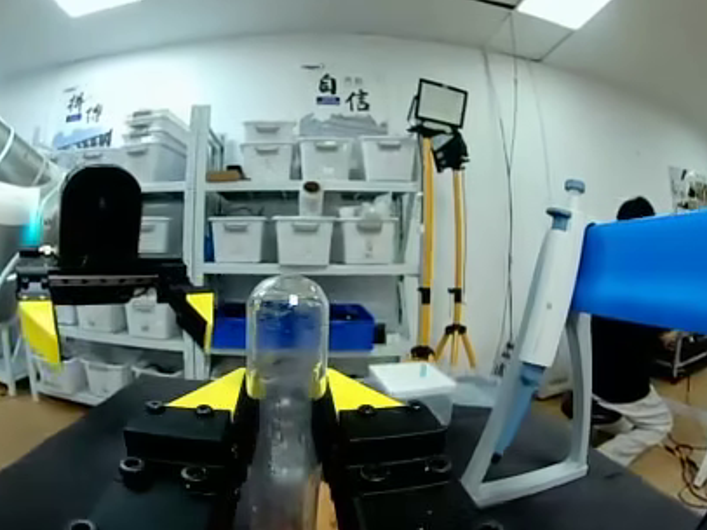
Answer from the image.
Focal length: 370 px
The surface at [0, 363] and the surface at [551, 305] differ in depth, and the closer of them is the surface at [551, 305].
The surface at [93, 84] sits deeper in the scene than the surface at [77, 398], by 0.43 meters.
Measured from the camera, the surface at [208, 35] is 2.17 meters away.
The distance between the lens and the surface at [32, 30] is 1.46 meters.
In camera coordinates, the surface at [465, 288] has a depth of 2.45 meters.
